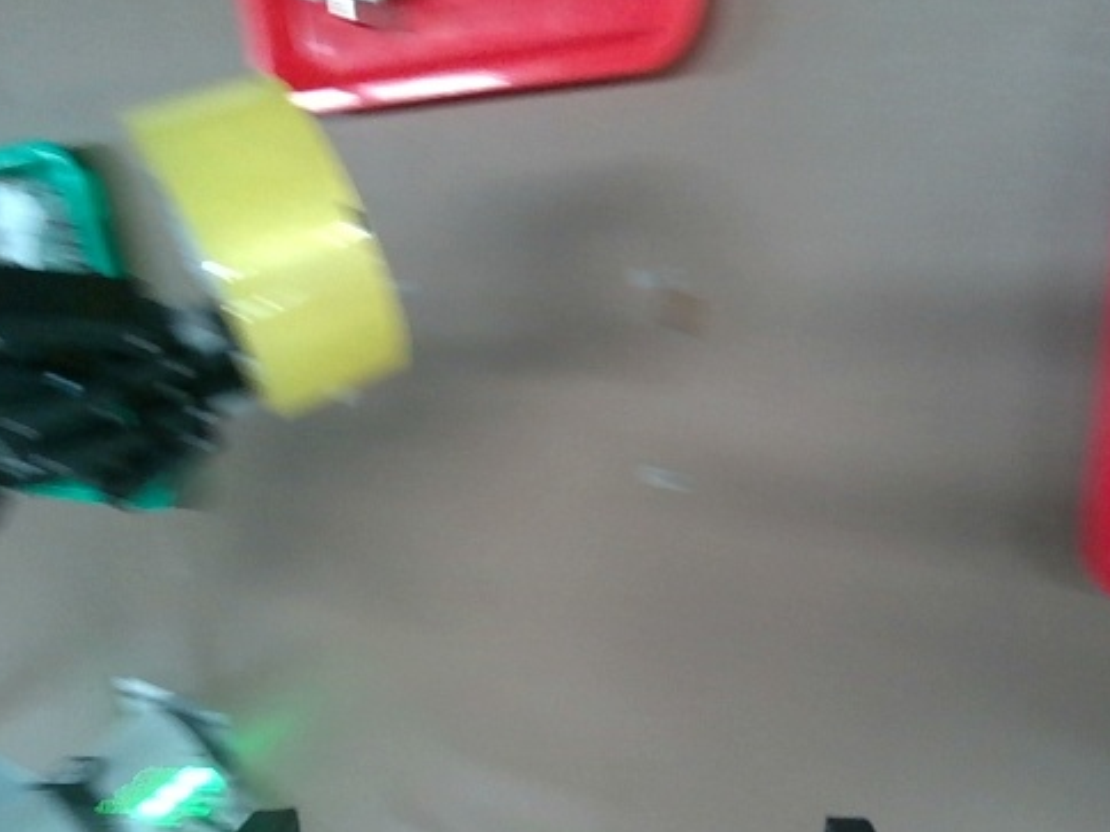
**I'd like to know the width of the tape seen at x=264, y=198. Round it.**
6 centimeters, roughly.

